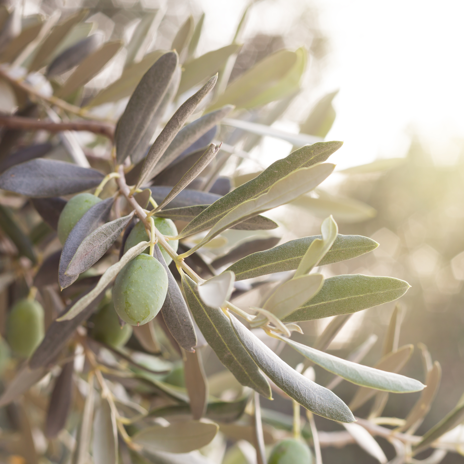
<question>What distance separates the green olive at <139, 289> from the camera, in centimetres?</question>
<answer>It's roughly 17 cm from the lens.</answer>
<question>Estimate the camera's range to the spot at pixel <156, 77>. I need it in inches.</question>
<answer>It's about 8 in away.</answer>
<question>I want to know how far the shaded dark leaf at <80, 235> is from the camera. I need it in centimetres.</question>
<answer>Maybe 18 cm.</answer>
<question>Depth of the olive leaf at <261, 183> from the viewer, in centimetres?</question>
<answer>The camera is 18 cm from the olive leaf at <261, 183>.</answer>
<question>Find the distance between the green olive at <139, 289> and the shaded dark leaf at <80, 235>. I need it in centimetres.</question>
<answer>Best guess: 3 cm.</answer>
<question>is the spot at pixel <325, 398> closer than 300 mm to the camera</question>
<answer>Yes</answer>
